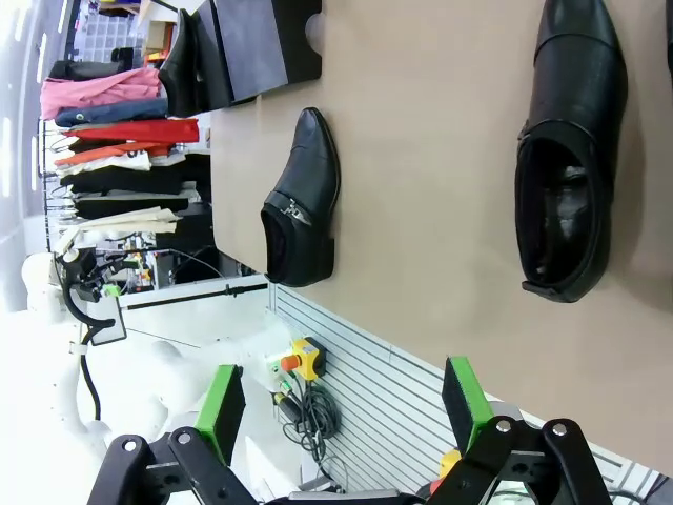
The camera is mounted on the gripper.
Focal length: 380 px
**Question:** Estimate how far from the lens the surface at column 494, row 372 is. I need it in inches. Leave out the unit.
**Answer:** 15.0

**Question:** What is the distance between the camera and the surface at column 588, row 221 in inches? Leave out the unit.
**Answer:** 9.5

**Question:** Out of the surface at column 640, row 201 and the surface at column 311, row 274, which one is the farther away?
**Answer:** surface at column 311, row 274

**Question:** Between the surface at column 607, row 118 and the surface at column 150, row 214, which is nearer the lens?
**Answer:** surface at column 607, row 118

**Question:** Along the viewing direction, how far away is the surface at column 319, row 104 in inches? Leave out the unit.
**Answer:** 22.5

